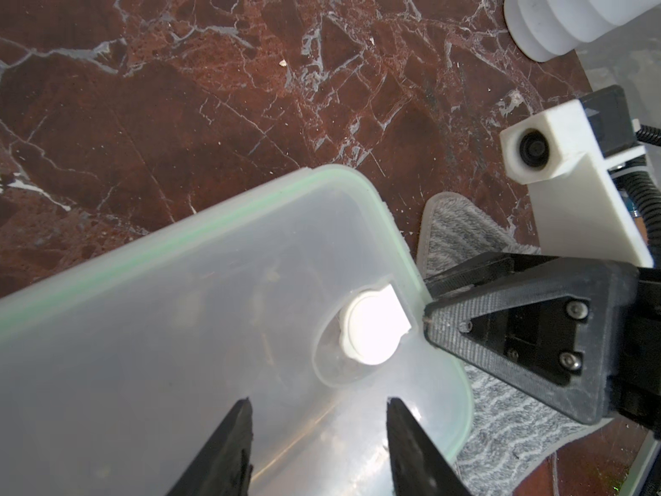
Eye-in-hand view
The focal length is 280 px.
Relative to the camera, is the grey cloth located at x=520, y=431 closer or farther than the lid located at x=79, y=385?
Farther.

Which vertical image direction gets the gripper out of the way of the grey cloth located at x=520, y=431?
Up.

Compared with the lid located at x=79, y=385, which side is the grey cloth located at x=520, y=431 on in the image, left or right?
Right.

